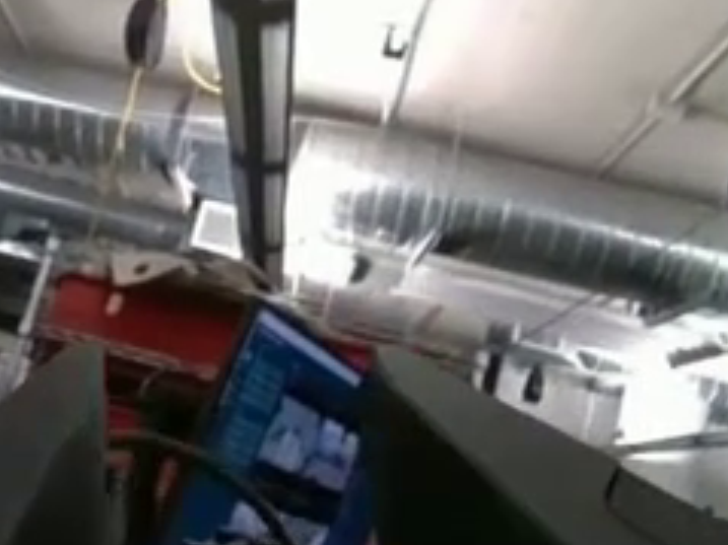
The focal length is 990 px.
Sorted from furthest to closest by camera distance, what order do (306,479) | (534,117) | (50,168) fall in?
(50,168) > (534,117) > (306,479)

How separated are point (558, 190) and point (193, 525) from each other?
349.8cm

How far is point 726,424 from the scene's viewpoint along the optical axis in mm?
5325

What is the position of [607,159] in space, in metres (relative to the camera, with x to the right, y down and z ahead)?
(0.998, -0.485, 4.505)

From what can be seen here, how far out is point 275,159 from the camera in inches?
131.45

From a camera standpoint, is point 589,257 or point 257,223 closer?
point 257,223

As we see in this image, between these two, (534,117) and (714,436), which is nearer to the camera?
(534,117)

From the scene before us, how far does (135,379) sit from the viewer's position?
2537mm

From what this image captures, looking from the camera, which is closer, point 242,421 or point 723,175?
point 242,421

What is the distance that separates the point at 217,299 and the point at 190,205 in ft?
8.390

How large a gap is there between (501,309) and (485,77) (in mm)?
1557

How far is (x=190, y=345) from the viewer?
99.78 inches

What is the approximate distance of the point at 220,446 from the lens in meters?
1.300

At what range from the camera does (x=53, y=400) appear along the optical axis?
8.6 cm

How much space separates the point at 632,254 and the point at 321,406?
3.290 meters

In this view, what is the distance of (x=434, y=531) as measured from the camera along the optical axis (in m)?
0.089

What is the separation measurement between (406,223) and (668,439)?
5.758 ft

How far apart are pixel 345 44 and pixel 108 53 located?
1252 mm

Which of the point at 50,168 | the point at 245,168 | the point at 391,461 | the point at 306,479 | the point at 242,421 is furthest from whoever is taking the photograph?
the point at 50,168

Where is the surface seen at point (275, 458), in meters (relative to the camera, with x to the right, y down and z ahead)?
(-0.132, 0.266, 1.440)

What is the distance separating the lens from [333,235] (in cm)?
485.7

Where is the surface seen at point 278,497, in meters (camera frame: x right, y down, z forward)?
(-0.131, 0.332, 1.481)

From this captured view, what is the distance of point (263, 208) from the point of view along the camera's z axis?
3.717 meters
